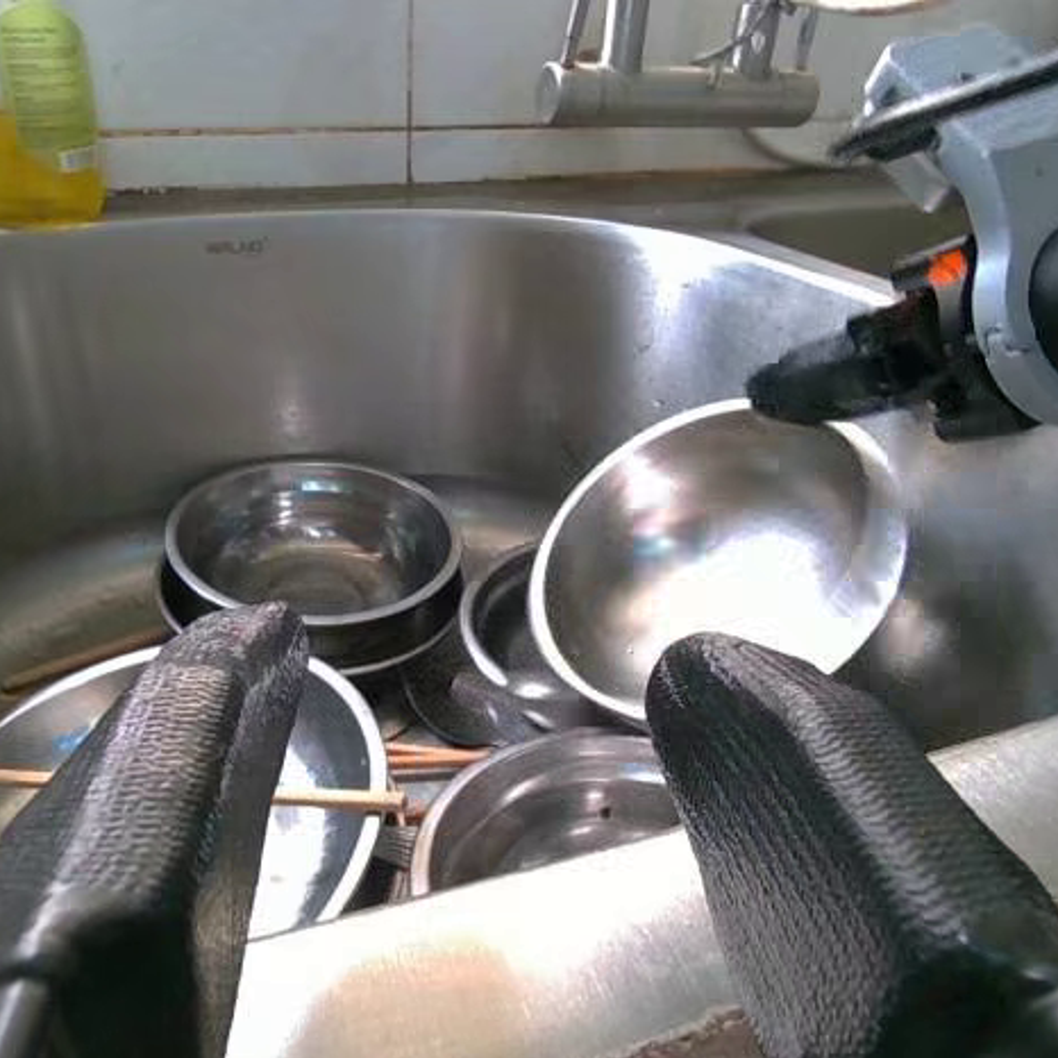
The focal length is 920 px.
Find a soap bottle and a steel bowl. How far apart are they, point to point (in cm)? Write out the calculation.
Soap bottle: pixel (10, 57), depth ≈ 42.3 cm
Steel bowl: pixel (745, 523), depth ≈ 37.7 cm
Difference in the image plane ≈ 38.8 cm
Depth difference = 42.3 - 37.7 = 4.6 cm
Distance = √(difference in the image plane² + depth difference²) = √(38.8² + 4.6²) = 39.1 cm
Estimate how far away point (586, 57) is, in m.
0.483
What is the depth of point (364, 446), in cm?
57.8
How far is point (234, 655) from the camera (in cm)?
8.4
